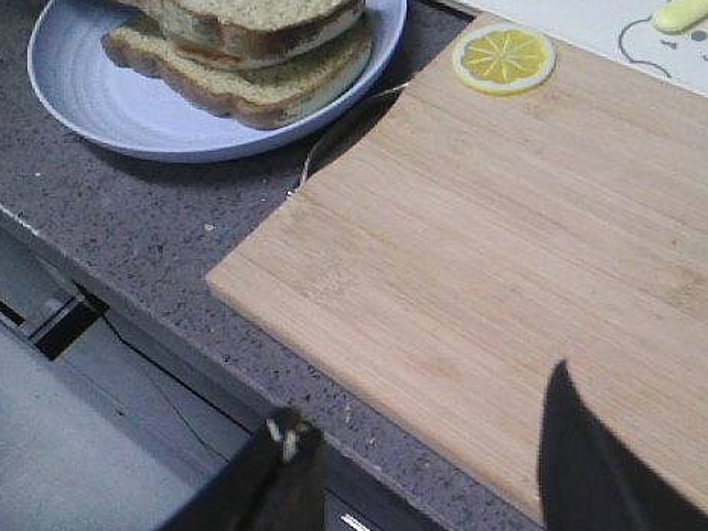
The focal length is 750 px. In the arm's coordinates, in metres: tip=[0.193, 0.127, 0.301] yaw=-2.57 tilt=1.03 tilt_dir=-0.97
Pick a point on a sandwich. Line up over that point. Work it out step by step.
Sandwich: at (242, 49)
Going straight down, the gripper lands: below the image
Error right in the image ≈ -0.098 m
Error up in the image ≈ 0.278 m
Image right, in the arm's axes = (cos(yaw), sin(yaw)) = (cos(-2.57), sin(-2.57)) = (-0.841, -0.541)
Image up, in the arm's axes = (-sin(yaw), cos(yaw)) = (0.541, -0.841)
Move = error right × image right + error up × image up = -0.098 × (-0.841, -0.541) + 0.278 × (0.541, -0.841) = (0.233, -0.181) m
Goal = tip + move = (0.193, 0.127) + (0.233, -0.181) = (0.426, -0.054) m
Distance to move = √(0.233² + (-0.181)²) = 0.295 m
Lined up to begin with (within 0.02 m)? 0.295 ≥ 0.02, so no
